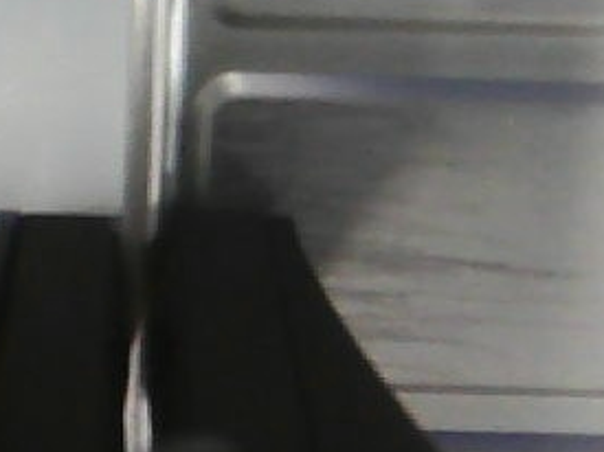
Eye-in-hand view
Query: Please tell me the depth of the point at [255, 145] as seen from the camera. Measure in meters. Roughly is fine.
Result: It's roughly 0.12 m from the lens.
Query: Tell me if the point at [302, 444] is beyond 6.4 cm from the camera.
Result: Yes.
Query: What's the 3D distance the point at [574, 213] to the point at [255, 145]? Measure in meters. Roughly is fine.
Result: ~0.04 m
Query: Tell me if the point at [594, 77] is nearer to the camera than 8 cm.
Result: No.
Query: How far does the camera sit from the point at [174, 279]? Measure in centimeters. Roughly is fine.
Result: Roughly 10 cm.
